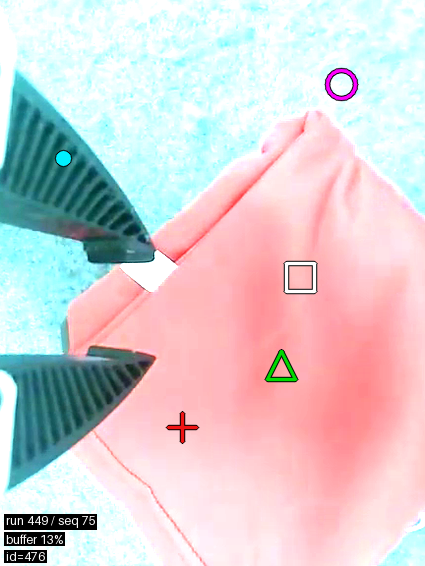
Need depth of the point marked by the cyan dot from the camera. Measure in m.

0.094 m

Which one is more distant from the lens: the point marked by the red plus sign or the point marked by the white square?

the point marked by the red plus sign

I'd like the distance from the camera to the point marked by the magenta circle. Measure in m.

0.208 m

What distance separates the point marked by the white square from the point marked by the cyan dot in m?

0.085 m

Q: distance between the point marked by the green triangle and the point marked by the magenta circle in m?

0.136 m

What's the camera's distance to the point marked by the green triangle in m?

0.159 m

